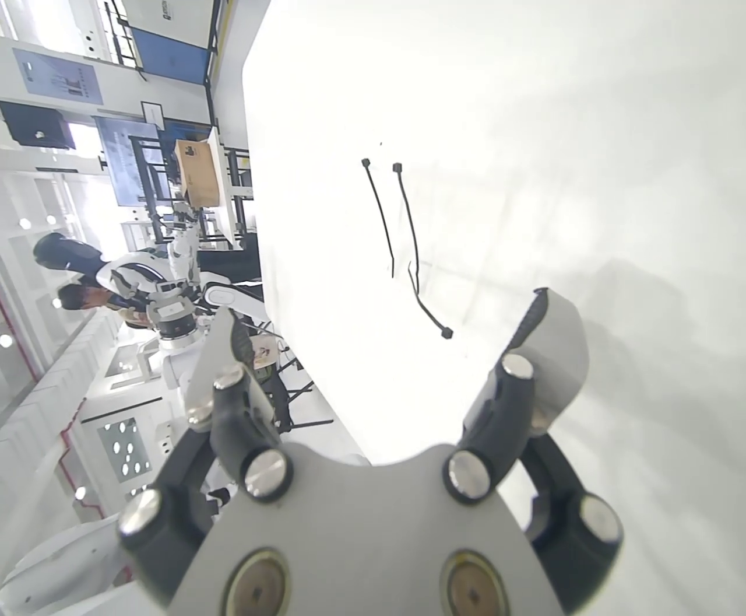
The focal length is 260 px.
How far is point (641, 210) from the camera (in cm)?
9.8
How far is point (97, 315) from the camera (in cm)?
451.6
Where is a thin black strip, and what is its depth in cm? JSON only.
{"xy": [109, 413], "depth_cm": 419.4}
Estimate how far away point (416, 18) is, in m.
0.17
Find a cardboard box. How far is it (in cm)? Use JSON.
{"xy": [193, 154], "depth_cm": 146.3}
